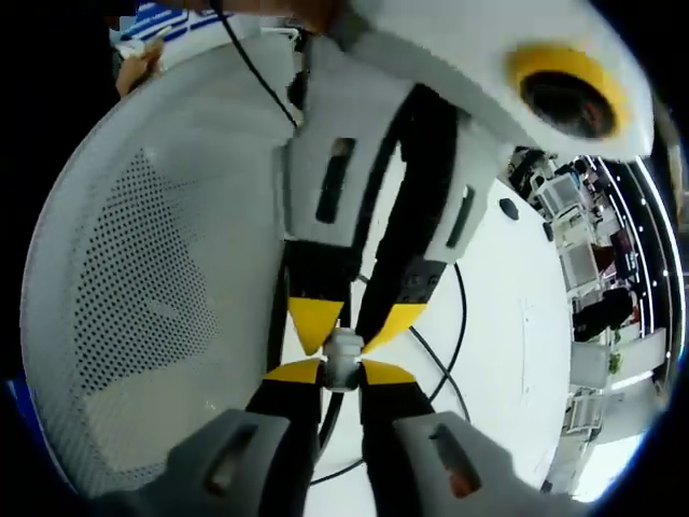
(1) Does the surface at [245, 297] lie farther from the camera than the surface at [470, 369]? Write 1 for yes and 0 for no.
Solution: 0
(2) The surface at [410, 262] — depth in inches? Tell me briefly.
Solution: The surface at [410, 262] sits 3.4 in from the camera.
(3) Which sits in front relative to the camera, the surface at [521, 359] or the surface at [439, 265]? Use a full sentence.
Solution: The nearer to the camera, of the surface at [521, 359] and the surface at [439, 265], is the surface at [439, 265].
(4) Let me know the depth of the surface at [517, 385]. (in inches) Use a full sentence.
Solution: In camera coordinates, the surface at [517, 385] has a depth of 14.3 in.
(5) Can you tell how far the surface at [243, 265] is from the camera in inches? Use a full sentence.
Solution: In camera coordinates, the surface at [243, 265] has a depth of 10.3 in.
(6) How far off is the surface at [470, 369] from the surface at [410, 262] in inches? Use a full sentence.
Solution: The Euclidean distance from the surface at [410, 262] to the surface at [470, 369] measures 14.7 in.
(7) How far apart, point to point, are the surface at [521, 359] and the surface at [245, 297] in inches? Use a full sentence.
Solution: distance from the surface at [521, 359] to the surface at [245, 297] is roughly 24.0 in
